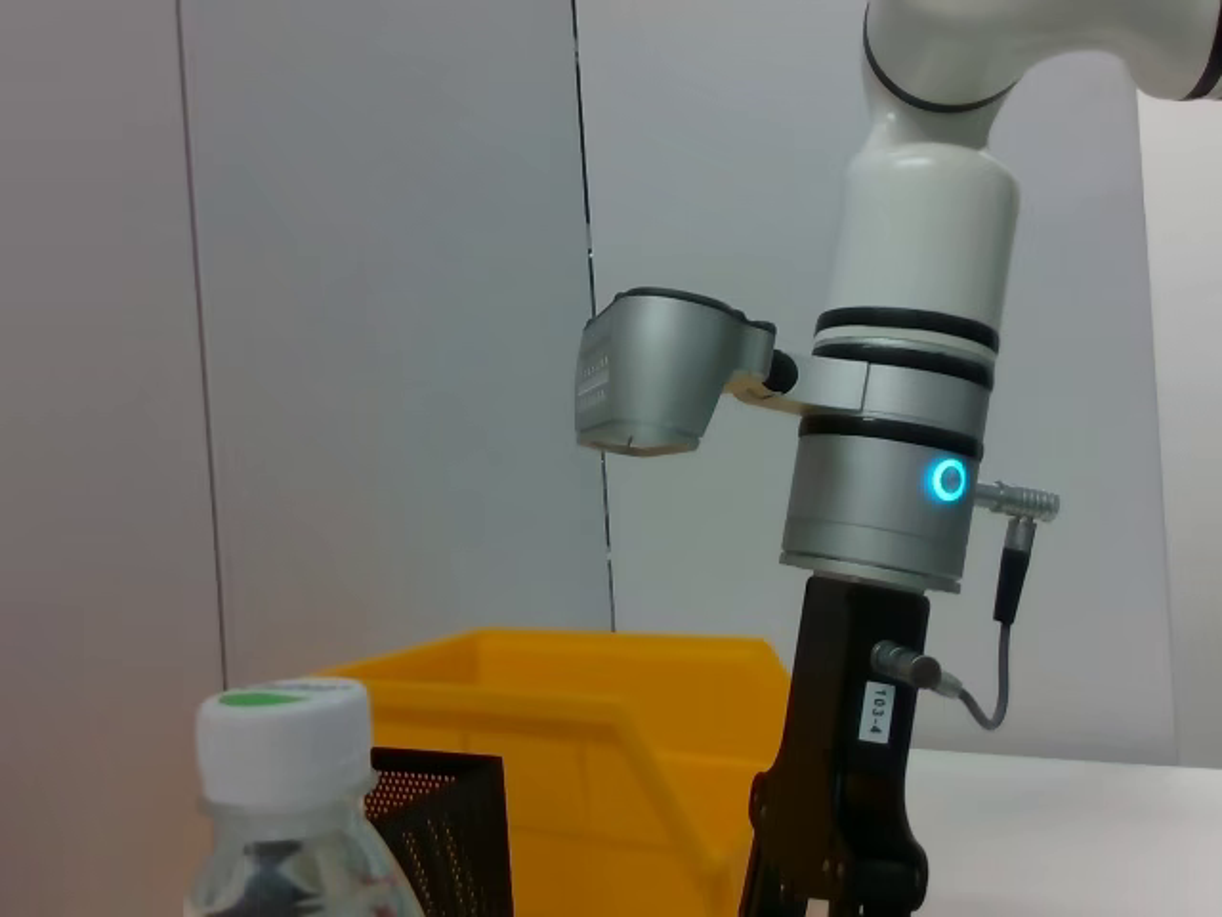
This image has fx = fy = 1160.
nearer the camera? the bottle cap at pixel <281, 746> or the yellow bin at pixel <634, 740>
the bottle cap
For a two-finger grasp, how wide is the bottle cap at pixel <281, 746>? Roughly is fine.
3 centimetres
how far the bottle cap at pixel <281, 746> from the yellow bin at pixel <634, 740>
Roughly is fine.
27 centimetres
